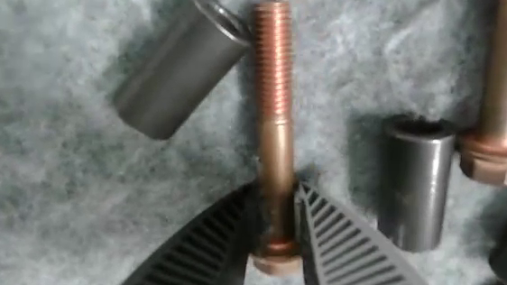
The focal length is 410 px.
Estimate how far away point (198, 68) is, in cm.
9.2
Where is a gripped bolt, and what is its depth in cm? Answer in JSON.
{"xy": [271, 97], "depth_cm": 10.0}
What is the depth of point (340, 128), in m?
0.11
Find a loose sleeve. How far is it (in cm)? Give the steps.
Pixel: (179, 66)
Edge pixels: (141, 132), (224, 6)
Size in the image = √((224 - 141)² + (132 - 6)²) = 151 px
Actual size ≈ 3.6 cm
Distance from the camera = focal length × actual size / size in the image = 410 × 3.6 / 151 = 9.8 cm
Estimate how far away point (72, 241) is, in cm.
12.8
